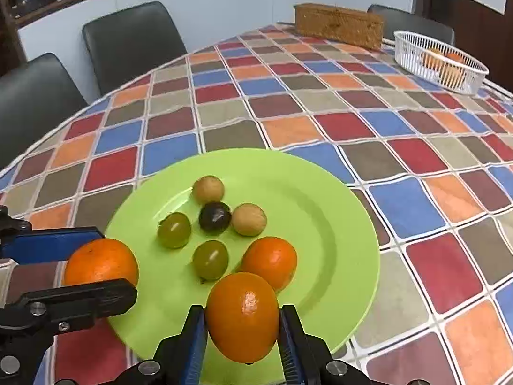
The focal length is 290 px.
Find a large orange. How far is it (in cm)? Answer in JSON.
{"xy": [241, 304], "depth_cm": 10.9}
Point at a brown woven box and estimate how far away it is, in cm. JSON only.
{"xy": [353, 27], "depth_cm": 58.9}
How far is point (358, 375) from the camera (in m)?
0.073
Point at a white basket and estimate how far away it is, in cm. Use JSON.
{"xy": [416, 54], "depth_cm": 47.4}
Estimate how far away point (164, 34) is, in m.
0.883
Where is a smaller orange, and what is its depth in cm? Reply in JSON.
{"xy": [270, 258], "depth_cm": 18.0}
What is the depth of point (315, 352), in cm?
9.0
